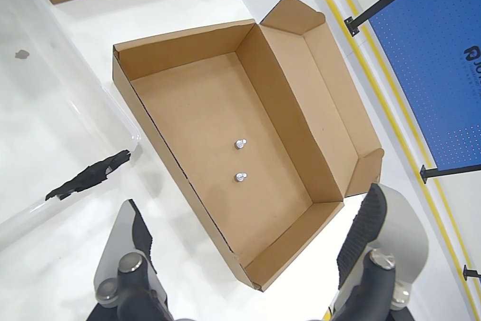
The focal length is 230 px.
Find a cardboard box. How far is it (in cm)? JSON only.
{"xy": [275, 84], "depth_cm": 37.4}
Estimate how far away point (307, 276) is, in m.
0.417
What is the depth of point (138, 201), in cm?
28.6
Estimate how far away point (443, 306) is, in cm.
204.8
